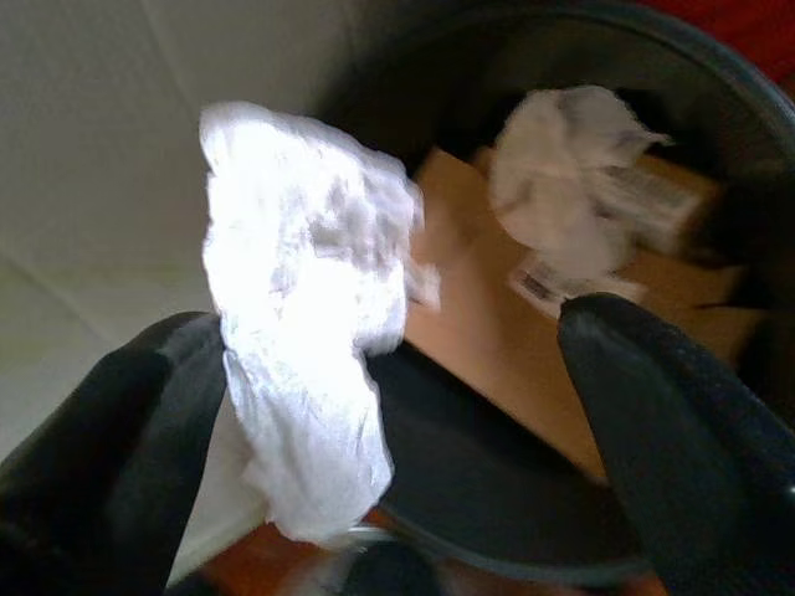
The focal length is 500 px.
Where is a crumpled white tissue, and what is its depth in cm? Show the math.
Position in the image: (572, 198)
Edges: (543, 258), (598, 87)
Span in pixels = sqrt((598 - 543)^2 + (258 - 87)^2) = 180 px
Actual span ≈ 10.0 cm
Distance = focal length * actual span / span in pixels = 500 * 10.0 / 180 = 27.8 cm
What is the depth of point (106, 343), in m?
0.276
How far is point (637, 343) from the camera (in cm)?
7.5
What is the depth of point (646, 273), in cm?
28.5
